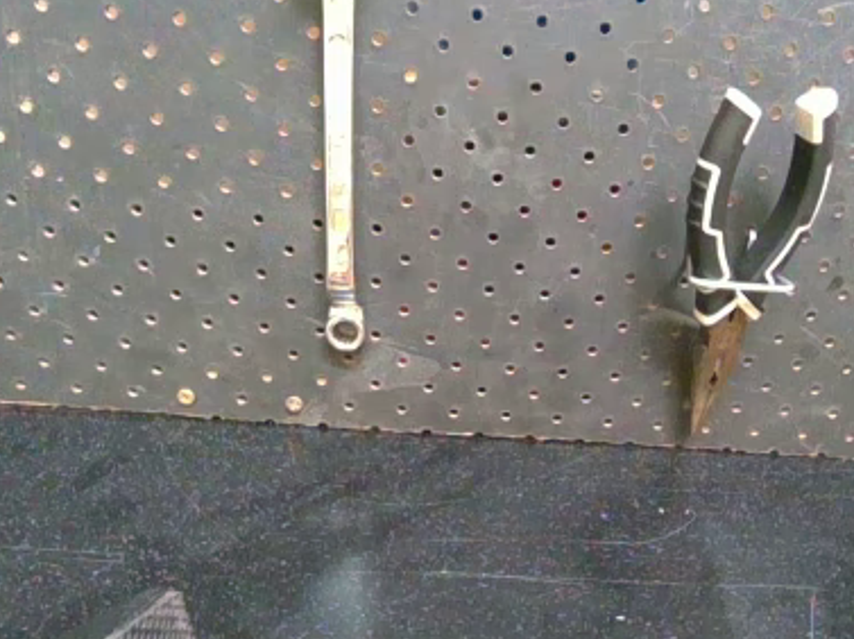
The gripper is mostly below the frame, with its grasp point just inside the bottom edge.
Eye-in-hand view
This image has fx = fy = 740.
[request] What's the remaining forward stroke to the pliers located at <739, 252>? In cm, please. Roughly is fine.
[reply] 26 centimeters
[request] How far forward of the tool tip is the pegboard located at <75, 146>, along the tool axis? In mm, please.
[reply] 232 millimeters
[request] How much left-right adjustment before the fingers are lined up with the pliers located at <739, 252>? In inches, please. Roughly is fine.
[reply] 3 inches right
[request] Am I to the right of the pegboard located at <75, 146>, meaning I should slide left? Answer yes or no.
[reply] yes
